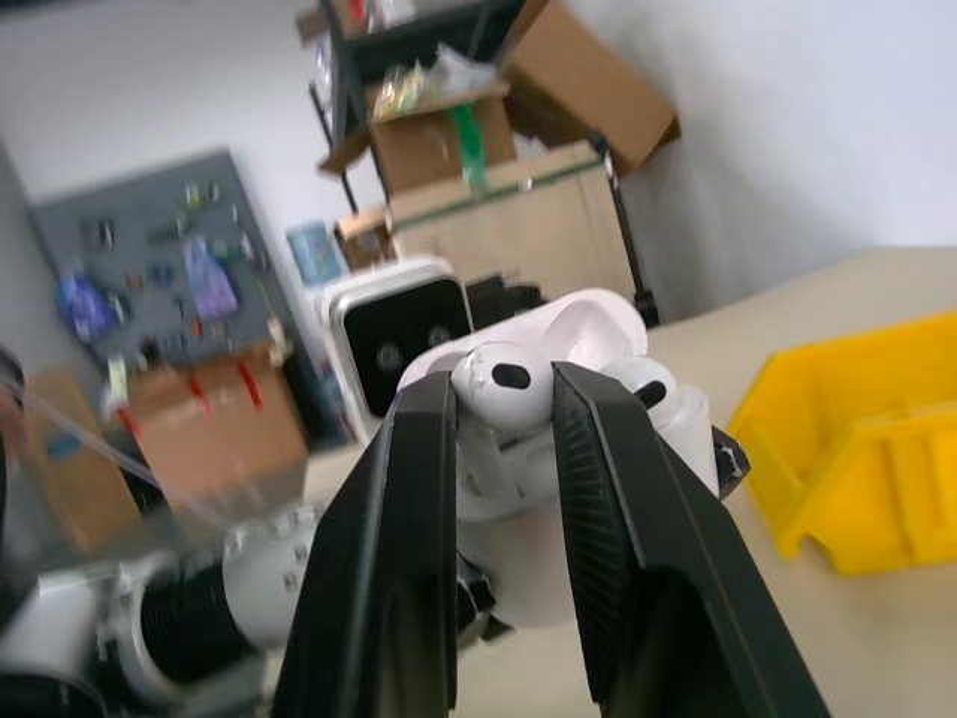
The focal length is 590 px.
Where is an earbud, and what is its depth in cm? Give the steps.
Pixel: (503, 382)
Endpoints: (502, 343), (502, 431)
Span in pixels = 431 - 343 = 88 px
Actual span: about 1.5 cm
Distance = focal length * actual span / span in pixels = 590 * 1.5 / 88 = 10.1 cm
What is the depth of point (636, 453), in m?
0.070
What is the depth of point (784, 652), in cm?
5.6
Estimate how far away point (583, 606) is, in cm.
7.4
